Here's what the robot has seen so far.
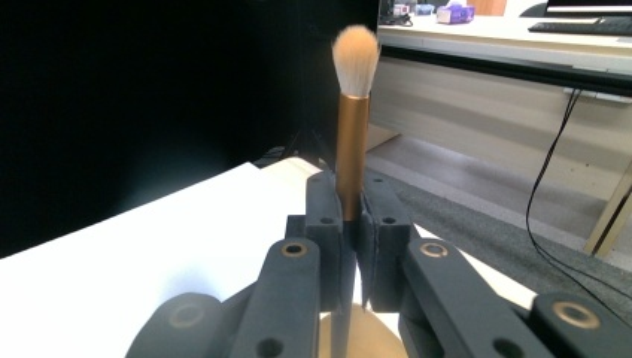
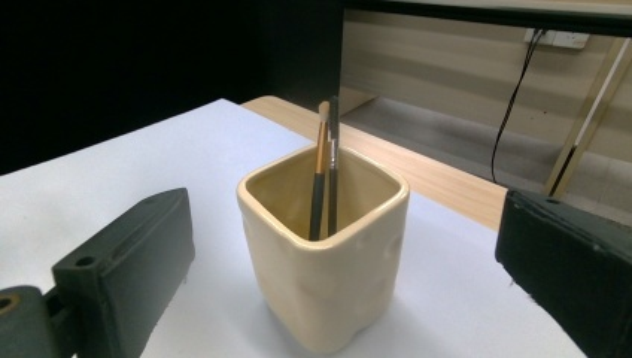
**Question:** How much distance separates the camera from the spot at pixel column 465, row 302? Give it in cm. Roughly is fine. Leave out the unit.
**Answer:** 24

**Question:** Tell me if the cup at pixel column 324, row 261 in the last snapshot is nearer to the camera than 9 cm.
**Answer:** no

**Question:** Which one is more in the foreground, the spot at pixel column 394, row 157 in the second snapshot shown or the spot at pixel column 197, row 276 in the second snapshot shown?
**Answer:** spot at pixel column 197, row 276 in the second snapshot shown

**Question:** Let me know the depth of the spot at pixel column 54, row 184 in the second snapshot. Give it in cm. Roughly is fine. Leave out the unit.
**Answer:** 40

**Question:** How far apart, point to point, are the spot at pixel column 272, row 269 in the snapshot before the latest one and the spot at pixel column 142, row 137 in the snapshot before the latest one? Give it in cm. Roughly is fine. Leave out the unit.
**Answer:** 85

